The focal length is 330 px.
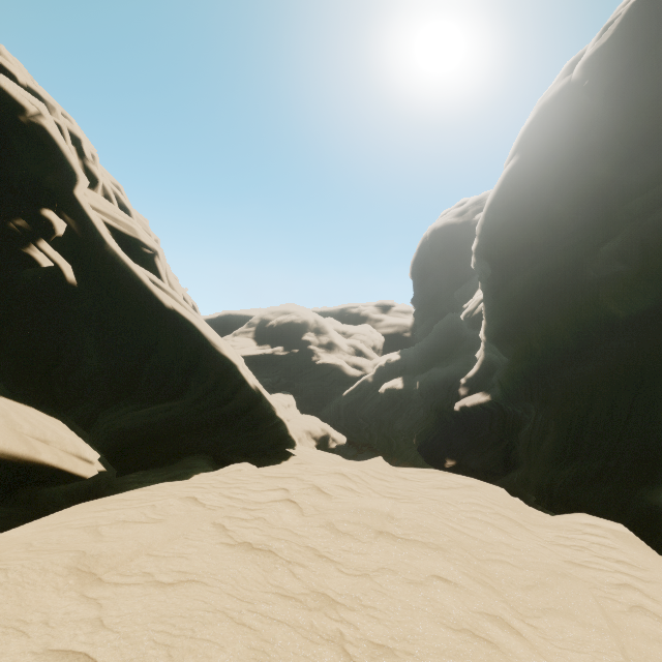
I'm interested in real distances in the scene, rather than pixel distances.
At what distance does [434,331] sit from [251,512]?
59.4m

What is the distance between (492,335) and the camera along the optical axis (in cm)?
2783

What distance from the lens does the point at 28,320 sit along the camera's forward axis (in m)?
7.96

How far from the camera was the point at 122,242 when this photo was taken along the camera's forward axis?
12906 mm

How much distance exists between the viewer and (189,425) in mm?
13688

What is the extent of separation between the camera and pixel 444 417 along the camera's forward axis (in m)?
40.7

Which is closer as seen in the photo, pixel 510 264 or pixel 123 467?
pixel 123 467

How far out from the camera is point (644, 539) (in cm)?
1277

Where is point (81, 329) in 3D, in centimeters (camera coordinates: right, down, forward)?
(-677, -4, 897)

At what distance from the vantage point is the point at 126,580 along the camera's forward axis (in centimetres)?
248

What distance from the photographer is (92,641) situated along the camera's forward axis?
1.88 metres

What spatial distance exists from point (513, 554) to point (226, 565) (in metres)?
3.51

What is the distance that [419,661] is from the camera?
225cm

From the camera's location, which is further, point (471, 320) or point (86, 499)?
point (471, 320)

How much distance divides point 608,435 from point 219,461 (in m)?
19.9

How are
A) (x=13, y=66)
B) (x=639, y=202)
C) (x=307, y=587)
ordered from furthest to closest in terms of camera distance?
(x=639, y=202) > (x=13, y=66) > (x=307, y=587)

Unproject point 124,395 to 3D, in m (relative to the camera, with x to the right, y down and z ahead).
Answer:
(-6.56, 2.06, 10.52)

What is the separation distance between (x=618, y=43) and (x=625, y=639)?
1109 inches

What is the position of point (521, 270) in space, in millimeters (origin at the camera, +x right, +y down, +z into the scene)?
(15774, -5002, 27359)

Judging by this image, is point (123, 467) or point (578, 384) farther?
point (578, 384)

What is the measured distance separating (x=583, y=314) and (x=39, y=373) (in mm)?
26576

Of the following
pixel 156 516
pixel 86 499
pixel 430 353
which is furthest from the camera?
pixel 430 353

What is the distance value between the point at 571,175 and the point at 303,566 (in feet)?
90.7
